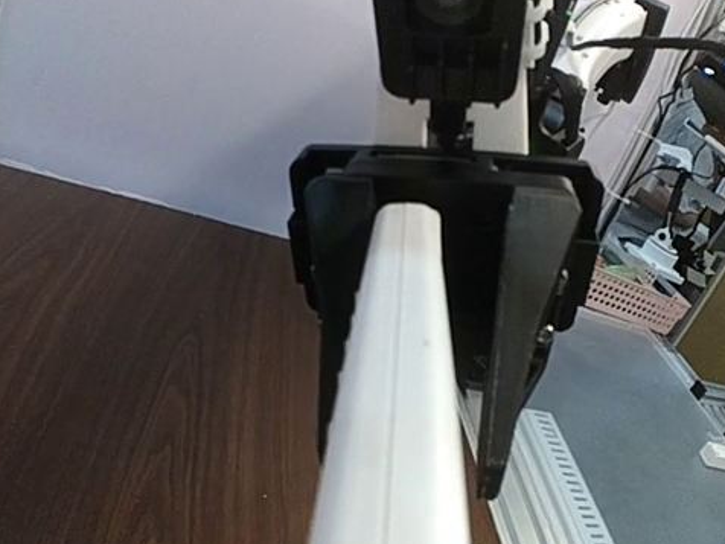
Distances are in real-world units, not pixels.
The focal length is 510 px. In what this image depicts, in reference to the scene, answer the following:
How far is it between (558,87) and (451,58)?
0.178 meters

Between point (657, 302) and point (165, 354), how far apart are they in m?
0.879

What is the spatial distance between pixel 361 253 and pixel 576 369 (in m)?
0.635

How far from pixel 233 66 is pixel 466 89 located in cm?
60.3

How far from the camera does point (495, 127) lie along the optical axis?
0.542 ft

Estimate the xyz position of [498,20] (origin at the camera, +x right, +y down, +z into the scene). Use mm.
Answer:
(31, -59, 107)

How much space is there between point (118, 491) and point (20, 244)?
332 mm

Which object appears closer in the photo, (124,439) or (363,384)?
(363,384)

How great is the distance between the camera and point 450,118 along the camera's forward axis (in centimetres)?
15.7

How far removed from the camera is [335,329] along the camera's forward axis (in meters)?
0.119

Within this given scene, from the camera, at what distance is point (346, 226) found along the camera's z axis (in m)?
0.133

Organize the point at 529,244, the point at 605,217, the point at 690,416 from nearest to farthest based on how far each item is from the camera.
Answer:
the point at 529,244 < the point at 690,416 < the point at 605,217

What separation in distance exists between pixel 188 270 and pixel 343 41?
0.359m

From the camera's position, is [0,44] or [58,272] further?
[0,44]

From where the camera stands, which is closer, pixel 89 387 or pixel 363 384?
pixel 363 384

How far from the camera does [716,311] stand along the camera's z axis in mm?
2470

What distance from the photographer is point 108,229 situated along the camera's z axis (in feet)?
1.876

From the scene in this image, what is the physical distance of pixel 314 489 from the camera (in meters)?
0.366

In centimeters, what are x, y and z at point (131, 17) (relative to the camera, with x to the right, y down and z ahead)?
(-31.8, -34.8, 59.7)

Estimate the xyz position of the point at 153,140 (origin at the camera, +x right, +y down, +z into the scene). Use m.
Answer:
(-0.300, -0.187, 0.677)

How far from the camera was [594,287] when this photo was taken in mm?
854

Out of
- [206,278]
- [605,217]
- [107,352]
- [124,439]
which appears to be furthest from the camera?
[605,217]

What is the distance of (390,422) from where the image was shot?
6.2 centimetres
